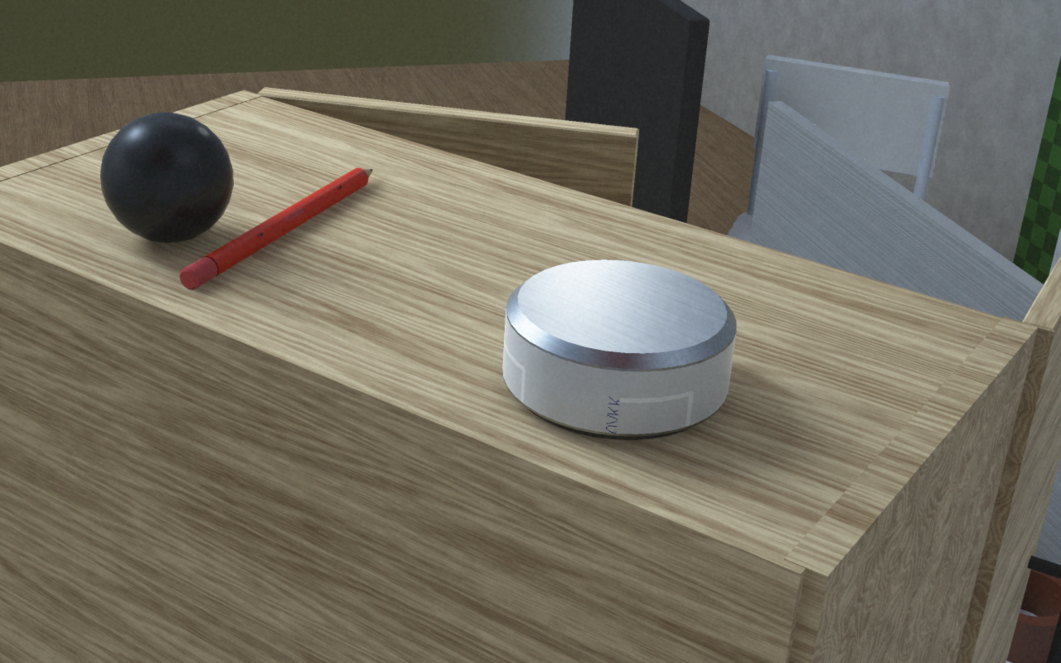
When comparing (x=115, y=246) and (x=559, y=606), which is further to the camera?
(x=115, y=246)

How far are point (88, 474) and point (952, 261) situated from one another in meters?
1.211

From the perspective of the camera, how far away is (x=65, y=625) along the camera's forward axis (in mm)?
711

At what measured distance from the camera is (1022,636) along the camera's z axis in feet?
4.422

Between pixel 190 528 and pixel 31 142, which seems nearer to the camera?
pixel 190 528

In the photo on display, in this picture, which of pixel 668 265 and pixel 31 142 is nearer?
pixel 668 265

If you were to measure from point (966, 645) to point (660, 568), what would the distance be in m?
0.278

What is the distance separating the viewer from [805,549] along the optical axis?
45.3 centimetres

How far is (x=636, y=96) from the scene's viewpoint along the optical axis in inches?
126.59

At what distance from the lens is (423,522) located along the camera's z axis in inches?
20.97

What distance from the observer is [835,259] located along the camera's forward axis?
1890mm

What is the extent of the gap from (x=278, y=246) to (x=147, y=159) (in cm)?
7.1

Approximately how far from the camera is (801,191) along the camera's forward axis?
1.961 m

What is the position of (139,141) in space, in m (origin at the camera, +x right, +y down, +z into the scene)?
(-0.165, -0.080, 0.602)

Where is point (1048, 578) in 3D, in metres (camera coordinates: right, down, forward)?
(0.511, 0.244, 1.409)

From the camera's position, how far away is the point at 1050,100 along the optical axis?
382.4cm

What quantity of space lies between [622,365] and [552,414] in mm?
34

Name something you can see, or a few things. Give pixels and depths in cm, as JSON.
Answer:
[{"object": "ball", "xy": [167, 177], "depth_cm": 59.9}]
